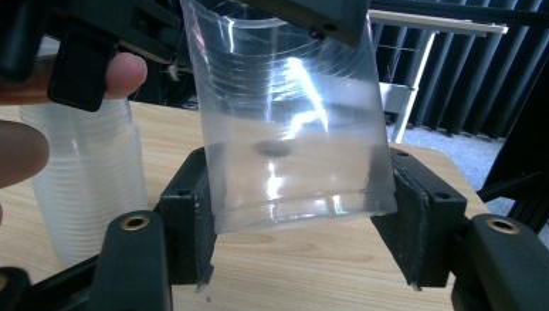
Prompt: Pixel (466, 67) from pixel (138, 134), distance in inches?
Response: about 84.9 inches

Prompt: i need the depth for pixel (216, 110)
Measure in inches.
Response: about 3.2 inches

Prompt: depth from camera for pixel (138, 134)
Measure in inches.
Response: about 8.5 inches

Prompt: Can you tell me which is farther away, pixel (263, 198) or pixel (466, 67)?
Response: pixel (466, 67)

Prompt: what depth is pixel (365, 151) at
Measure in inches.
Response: about 3.1 inches

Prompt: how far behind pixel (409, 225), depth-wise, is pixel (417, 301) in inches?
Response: about 5.8 inches

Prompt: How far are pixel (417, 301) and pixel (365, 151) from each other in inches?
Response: about 7.9 inches

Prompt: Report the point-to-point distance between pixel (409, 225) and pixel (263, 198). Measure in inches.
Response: about 1.5 inches

